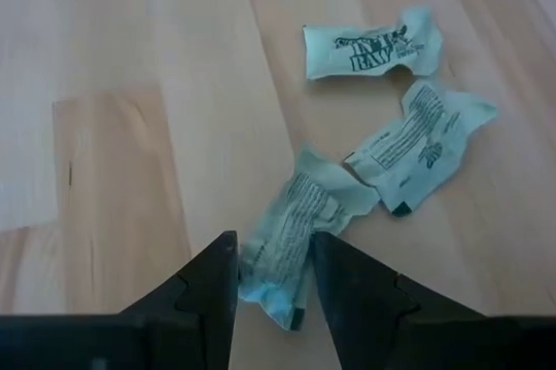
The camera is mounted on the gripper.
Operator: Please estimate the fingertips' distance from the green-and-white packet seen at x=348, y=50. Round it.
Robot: ~8 centimetres
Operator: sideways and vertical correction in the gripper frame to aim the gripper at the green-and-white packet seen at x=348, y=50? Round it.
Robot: right: 3 centimetres / up: 6 centimetres
